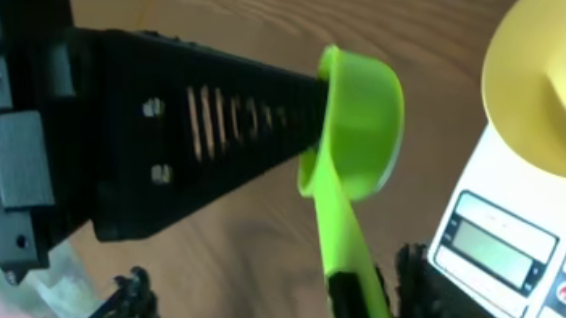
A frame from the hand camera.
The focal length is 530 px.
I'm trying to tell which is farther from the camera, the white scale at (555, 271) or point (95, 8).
Point (95, 8).

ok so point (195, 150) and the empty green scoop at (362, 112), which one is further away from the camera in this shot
I think point (195, 150).

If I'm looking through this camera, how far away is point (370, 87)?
I'd say 5.8 inches.

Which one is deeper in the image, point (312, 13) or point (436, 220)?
My answer is point (312, 13).

